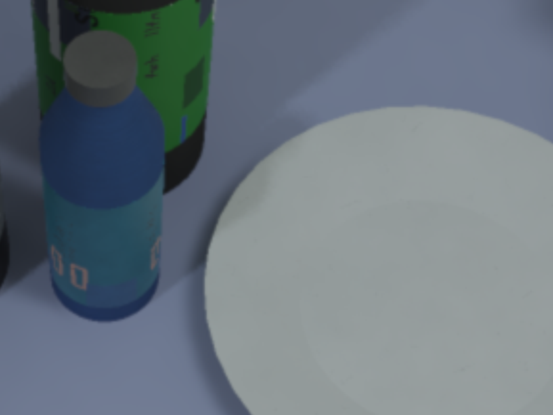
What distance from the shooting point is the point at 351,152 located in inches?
31.21

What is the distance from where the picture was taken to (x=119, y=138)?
2.058ft

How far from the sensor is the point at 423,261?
2.538ft

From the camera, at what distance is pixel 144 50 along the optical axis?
675 mm

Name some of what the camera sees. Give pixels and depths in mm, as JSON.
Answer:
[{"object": "plate", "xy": [439, 310], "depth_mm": 759}]

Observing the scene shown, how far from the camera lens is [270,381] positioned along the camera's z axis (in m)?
0.718
